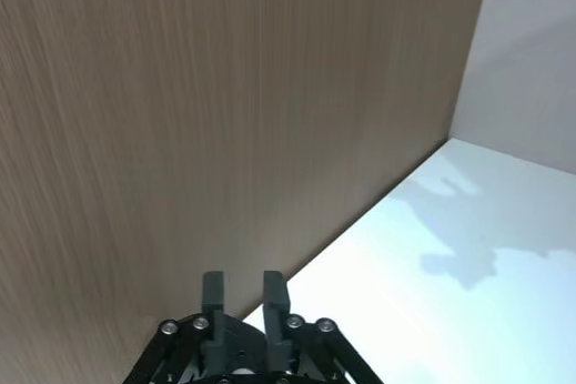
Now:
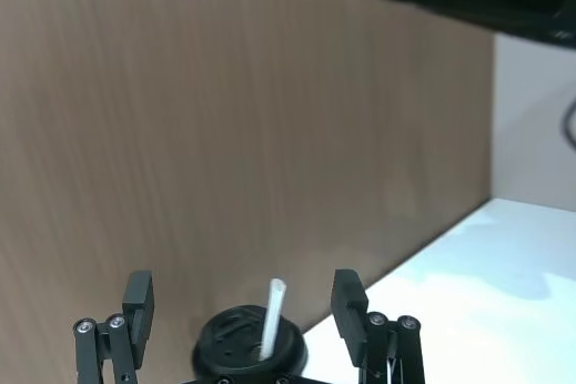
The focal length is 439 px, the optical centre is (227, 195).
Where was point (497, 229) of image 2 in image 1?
[457, 176]
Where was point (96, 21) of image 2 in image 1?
out of view
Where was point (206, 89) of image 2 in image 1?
[164, 6]
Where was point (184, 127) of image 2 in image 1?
[129, 66]
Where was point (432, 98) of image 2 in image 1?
[425, 26]
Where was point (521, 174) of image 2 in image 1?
[485, 116]
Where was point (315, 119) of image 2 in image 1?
[302, 53]
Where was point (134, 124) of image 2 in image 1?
[47, 64]
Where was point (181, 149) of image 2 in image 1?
[123, 100]
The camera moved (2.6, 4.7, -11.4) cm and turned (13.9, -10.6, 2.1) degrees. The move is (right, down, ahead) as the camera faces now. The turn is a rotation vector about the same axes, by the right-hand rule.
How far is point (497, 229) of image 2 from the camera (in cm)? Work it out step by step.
In image 1: (457, 176)
Lens distortion: small
With the camera's turn undone = (457, 176) rotated by (-13.9, 10.6, -2.1) degrees = (580, 277)
Shift in x = 580 - 497 = 83 px
Pixels from centre = 580 - 227 = 353 px
Depth = (focal length * move right - pixels from centre * move ahead) / shift = (439 * 2.6 - 353 * (-11.4)) / 83 = (1141.4 - (-4024.2)) / 83 = 5165.6 / 83 = 62.2 cm
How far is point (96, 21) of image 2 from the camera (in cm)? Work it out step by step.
In image 1: out of view, so can't triangulate
Depth by eye: about 30.1 cm
